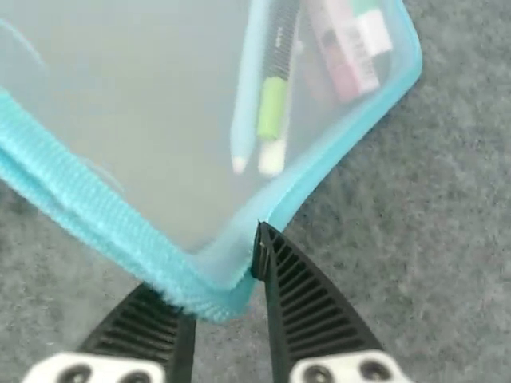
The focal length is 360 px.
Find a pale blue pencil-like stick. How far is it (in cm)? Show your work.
Pixel: (251, 76)
Endpoints: (237, 84), (260, 87)
Span in the image = √((260 − 237)² + (87 − 84)²) = 23 px
True span ≈ 1.2 cm
Depth = focal length × true span ÷ span in the image = 360 × 1.2 ÷ 23 = 18.8 cm
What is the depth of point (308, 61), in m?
0.195
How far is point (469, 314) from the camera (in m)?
0.224
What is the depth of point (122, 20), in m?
0.166
